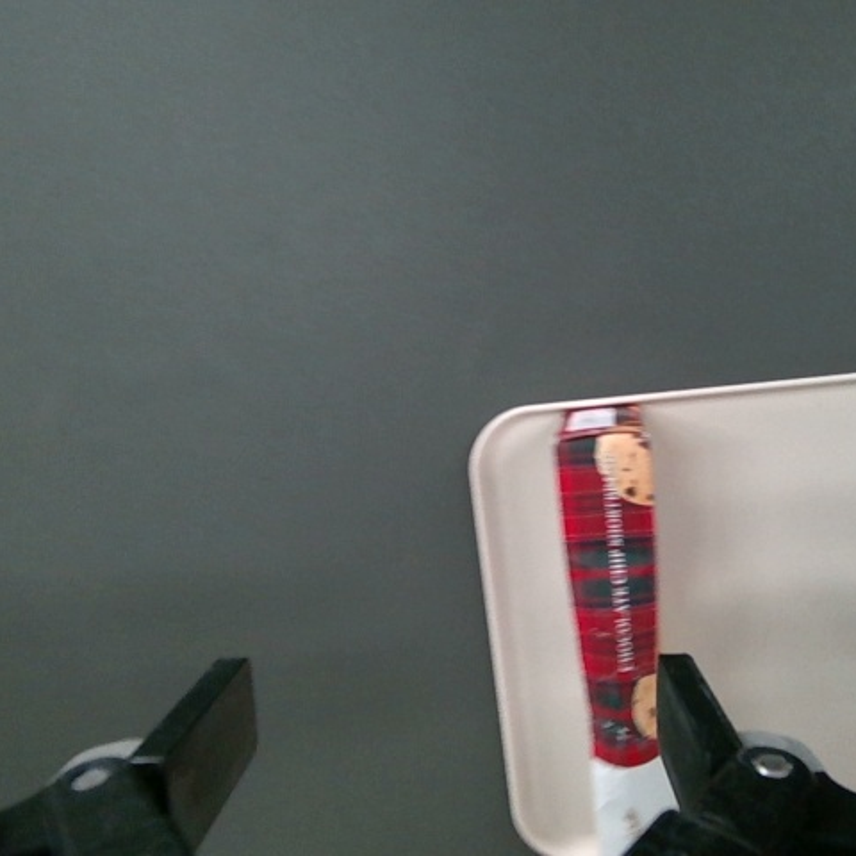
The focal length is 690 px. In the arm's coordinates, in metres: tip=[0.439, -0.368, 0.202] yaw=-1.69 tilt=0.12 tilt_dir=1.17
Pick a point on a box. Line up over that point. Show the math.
Box: pixel (612, 571)
Where the gripper would land: (518, 487)
Gap right in the picture ≈ 0.044 m
Gap up in the picture ≈ -0.011 m
Picture right, in the arm's axes = (cos(yaw), sin(yaw)) = (cos(-1.69), sin(-1.69)) = (-0.119, -0.993)
Picture up, in the arm's axes = (-sin(yaw), cos(yaw)) = (0.993, -0.119)
Move = gap right × picture right + gap up × picture up = 0.044 × (-0.119, -0.993) + (-0.011) × (0.993, -0.119) = (-0.016, -0.042) m
Goal = tip + move = (0.439, -0.368) + (-0.016, -0.042) = (0.423, -0.410) m
Distance to move = √((-0.016)² + (-0.042)²) = 0.045 m
Lined up before the move (within 0.02 m)? 0.045 ≥ 0.02, so no
